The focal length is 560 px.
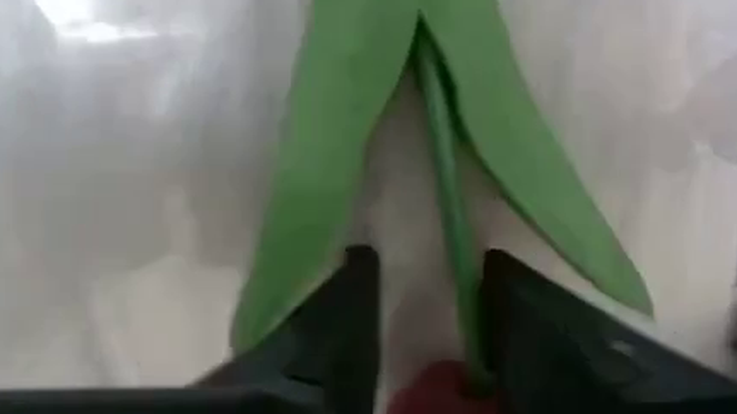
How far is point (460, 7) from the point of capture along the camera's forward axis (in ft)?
0.269

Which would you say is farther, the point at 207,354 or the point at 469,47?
the point at 207,354

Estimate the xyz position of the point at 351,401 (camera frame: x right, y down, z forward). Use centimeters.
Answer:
(-0.2, 2.5, 7.1)

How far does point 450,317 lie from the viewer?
0.109m

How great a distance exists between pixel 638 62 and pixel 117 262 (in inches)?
3.93

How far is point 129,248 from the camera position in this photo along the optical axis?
0.319 ft

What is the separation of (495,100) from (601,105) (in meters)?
0.027

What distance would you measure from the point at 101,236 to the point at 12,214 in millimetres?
14

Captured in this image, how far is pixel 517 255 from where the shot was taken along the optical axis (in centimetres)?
11.0

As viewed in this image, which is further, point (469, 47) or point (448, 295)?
point (448, 295)

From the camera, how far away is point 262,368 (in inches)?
2.52

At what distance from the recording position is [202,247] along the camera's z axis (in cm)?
9.9

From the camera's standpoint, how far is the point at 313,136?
87 millimetres

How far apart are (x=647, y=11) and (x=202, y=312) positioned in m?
0.097

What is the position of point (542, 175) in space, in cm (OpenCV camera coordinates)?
(3.0, -0.5, 9.3)

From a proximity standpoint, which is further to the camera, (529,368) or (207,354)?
(207,354)

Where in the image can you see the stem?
[462, 315]

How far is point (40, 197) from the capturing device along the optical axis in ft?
0.297
